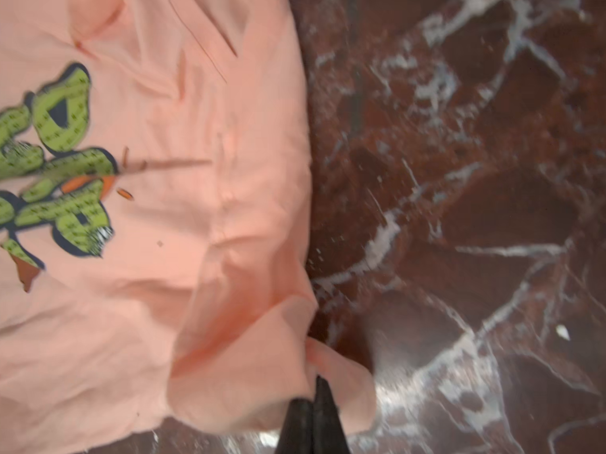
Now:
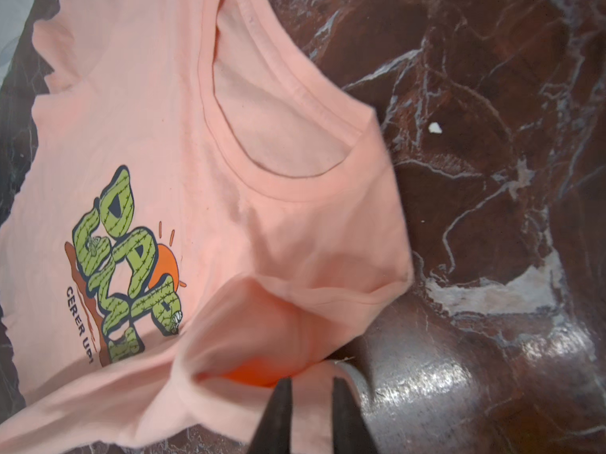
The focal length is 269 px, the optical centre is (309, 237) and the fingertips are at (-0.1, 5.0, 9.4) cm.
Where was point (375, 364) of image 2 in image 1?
out of view
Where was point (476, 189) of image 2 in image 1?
[592, 404]
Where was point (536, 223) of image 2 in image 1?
out of view
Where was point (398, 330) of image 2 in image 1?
out of view
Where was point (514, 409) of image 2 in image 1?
out of view
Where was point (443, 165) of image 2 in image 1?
[564, 371]
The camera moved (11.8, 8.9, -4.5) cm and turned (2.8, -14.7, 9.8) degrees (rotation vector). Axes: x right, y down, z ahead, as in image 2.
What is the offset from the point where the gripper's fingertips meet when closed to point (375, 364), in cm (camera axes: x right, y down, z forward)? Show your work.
Match in image 1: out of view, so can't triangulate
Estimated depth ≈ 17.7 cm
Right of the camera ≈ 4.4 cm
Down from the camera ≈ 7.8 cm
Offset = (right, down, depth) - fingertips = (4.4, 7.8, 17.7) - (-0.1, 5.0, 9.4) = (4.5, 2.8, 8.3) cm
Between the fingers? no
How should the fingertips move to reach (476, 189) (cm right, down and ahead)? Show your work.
Match in image 1: (592, 404)
Lens distortion: small
Without the rotation = (592, 404) rotated by (-2.8, 14.7, -9.8) degrees = (862, 422)
Shift in x = 862 - 476 = 386 px
Pixels from centre = 862 - 309 = 553 px
Depth = (focal length * move right - pixels from centre * move ahead) / shift = (269 * 11.8 - 553 * (-4.5)) / 386 = (3174.2 - (-2488.5)) / 386 = 5662.7 / 386 = 14.7 cm
Right of the camera = (x - centre x) * depth / focal length = (476 - 309) * 14.7 / 269 = 9.1 cm
Down from the camera = (y - centre y) * depth / focal length = (189 - 237) * 14.7 / 269 = -2.6 cm
Offset = (right, down, depth) - fingertips = (9.1, -2.6, 14.7) - (-0.1, 5.0, 9.4) = (9.2, -7.6, 5.3) cm
Between the fingers? no
